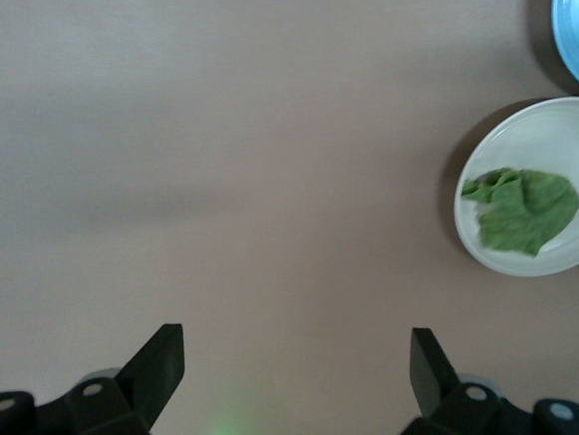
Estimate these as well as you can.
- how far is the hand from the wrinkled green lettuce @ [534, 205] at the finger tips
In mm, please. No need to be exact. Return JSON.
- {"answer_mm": 347}
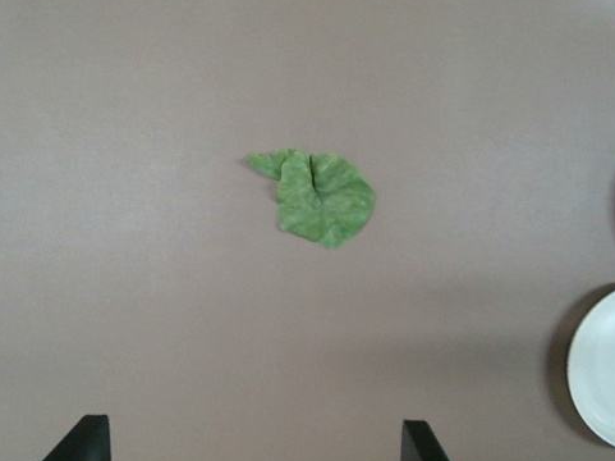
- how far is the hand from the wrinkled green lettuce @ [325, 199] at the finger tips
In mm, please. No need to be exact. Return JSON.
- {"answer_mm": 420}
